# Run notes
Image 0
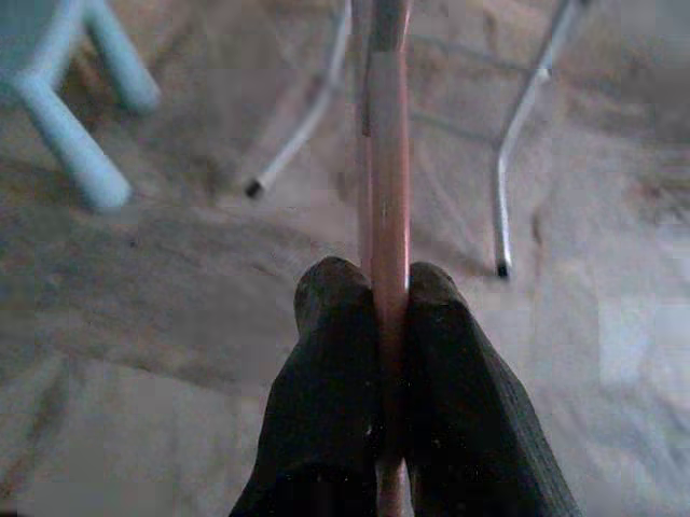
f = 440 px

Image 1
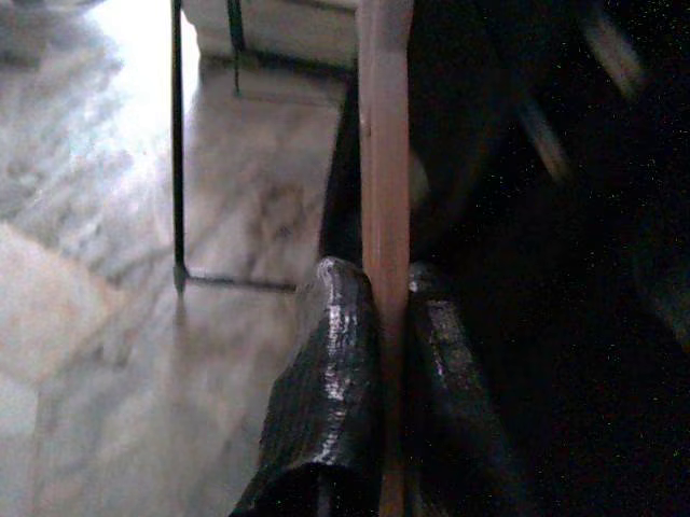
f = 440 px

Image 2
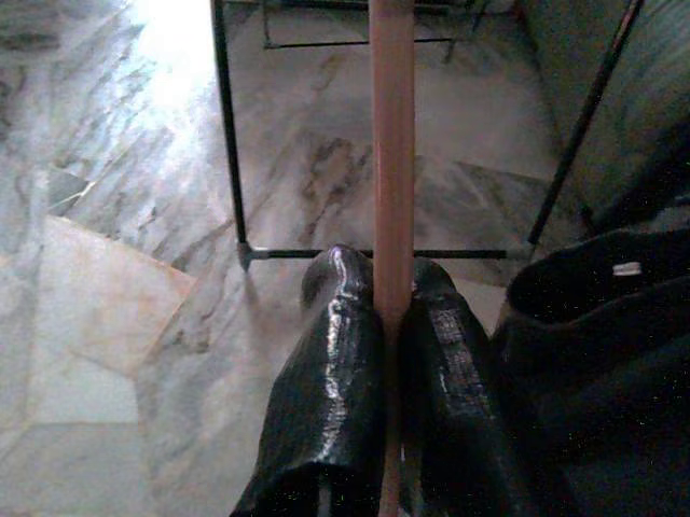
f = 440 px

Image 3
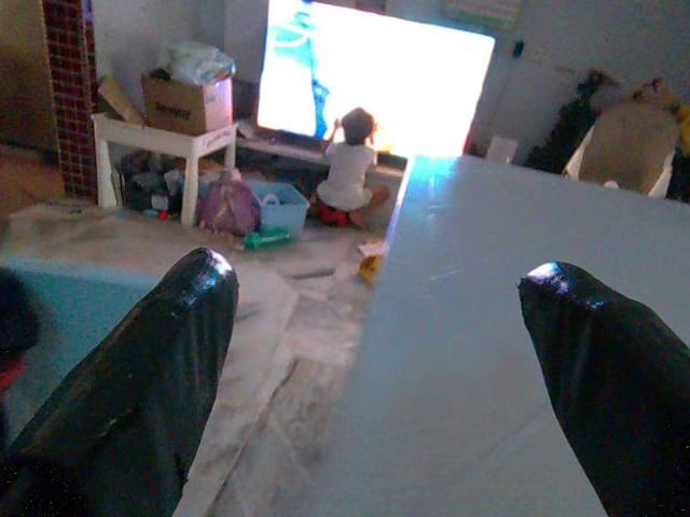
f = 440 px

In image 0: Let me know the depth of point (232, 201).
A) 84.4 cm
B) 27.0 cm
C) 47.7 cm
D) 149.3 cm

A) 84.4 cm

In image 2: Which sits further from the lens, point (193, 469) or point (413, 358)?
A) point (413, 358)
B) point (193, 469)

B) point (193, 469)

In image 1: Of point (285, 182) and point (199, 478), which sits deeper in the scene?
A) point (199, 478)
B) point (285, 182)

B) point (285, 182)

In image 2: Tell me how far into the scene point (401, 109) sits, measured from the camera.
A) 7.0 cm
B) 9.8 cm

A) 7.0 cm

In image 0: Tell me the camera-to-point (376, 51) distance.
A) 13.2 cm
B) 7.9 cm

B) 7.9 cm

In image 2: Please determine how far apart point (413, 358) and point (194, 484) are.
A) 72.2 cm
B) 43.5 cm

A) 72.2 cm

